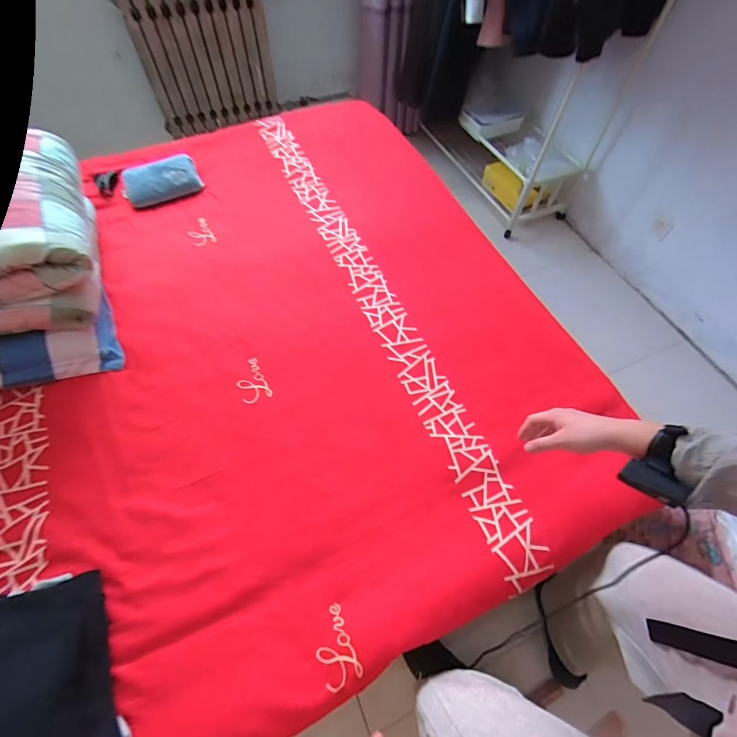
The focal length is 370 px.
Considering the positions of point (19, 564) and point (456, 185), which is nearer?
point (19, 564)

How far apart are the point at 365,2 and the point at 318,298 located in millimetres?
1620

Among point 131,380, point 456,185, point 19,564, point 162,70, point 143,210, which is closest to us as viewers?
point 19,564

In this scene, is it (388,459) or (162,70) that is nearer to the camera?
(388,459)

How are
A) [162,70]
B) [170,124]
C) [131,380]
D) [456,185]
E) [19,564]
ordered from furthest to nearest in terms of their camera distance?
[456,185], [170,124], [162,70], [131,380], [19,564]

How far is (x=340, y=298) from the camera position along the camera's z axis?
1.12m

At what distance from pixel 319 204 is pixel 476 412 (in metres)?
0.92

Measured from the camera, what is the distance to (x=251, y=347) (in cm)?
102.3

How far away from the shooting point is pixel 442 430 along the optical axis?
0.91 m

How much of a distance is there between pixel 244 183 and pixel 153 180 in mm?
300

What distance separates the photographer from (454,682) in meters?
0.63

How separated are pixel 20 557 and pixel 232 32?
2.05 meters

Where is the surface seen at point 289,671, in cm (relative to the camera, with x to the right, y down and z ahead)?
(-14.4, 55.3, 67.0)

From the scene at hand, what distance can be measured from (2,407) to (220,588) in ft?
2.39

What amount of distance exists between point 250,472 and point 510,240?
1.99 m

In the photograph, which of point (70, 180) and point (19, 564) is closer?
point (19, 564)

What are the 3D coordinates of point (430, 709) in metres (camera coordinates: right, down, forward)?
(0.104, 0.578, 0.624)

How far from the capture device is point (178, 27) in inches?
61.45

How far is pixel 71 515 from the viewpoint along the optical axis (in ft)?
2.64

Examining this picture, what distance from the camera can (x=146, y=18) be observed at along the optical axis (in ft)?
4.93

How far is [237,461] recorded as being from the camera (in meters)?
0.86

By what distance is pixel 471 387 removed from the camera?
986 millimetres

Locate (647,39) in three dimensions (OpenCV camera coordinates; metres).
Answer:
(1.328, -1.564, 1.753)
